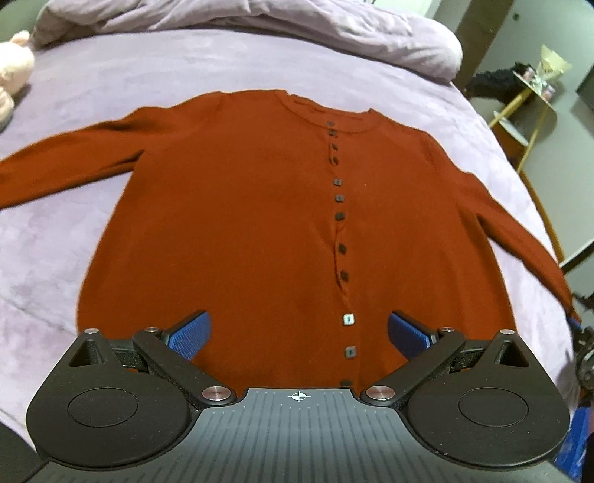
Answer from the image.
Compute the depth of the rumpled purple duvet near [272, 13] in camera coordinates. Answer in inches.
roughly 24.3 inches
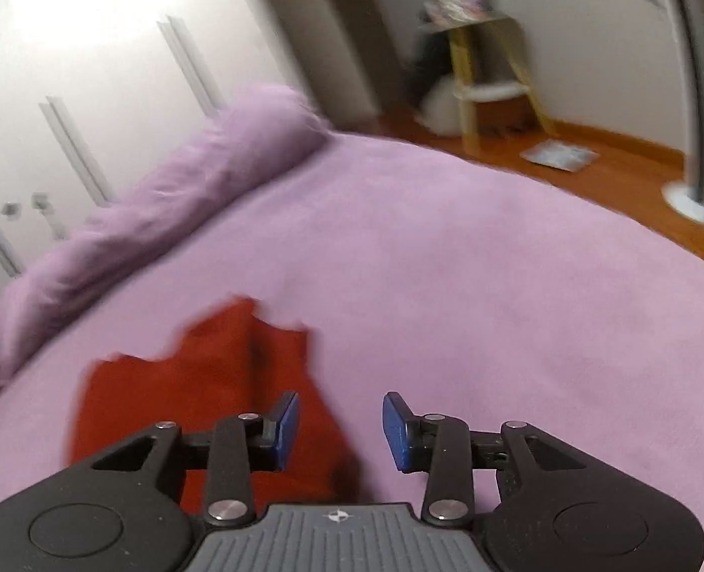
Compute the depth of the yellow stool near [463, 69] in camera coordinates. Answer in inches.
roughly 64.2 inches
